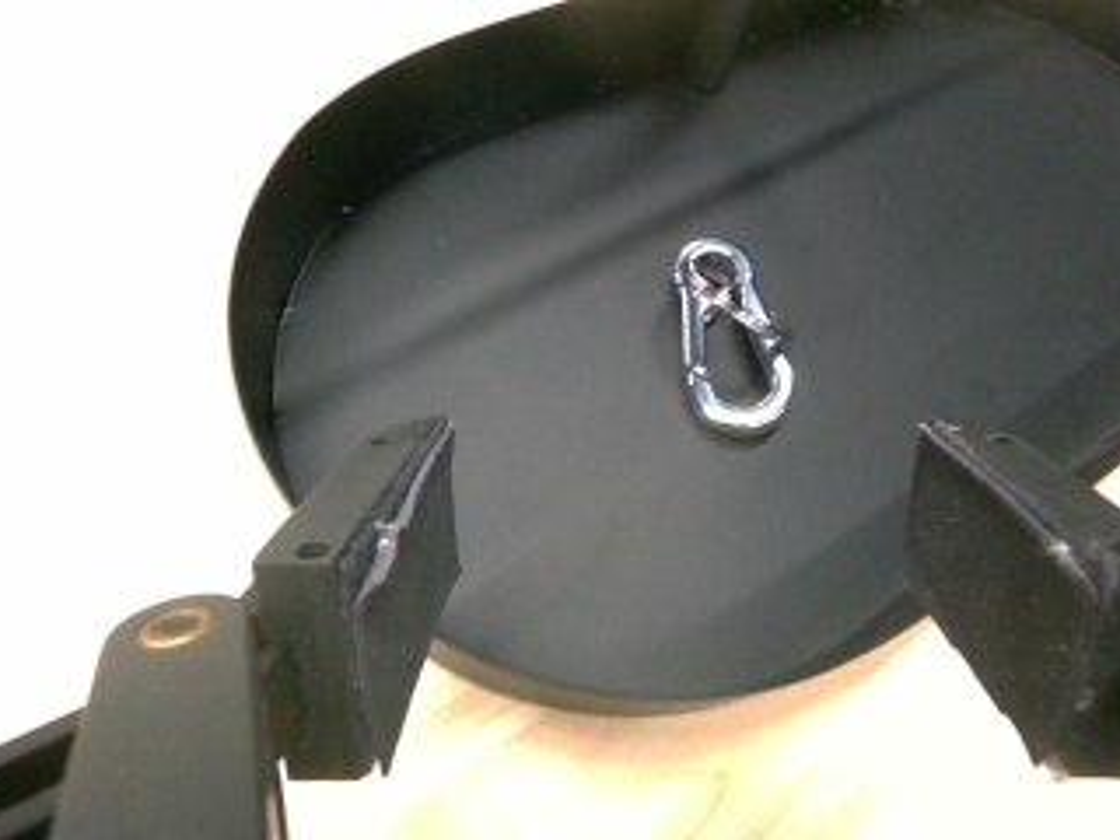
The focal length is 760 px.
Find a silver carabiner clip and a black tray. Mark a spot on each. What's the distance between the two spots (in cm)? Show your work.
Silver carabiner clip: at (708, 292), depth ~ 18.4 cm
Black tray: at (1023, 183), depth ~ 22.3 cm
Gap in the image plane ~ 10.6 cm
Depth gap = 22.3 - 18.4 = 3.9 cm
Distance = sqrt(gap in the image plane**2 + depth gap**2) = sqrt(10.6**2 + 3.9**2) = 11.3 cm
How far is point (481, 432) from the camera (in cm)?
16.0
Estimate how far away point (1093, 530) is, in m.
0.071
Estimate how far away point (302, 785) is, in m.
0.119
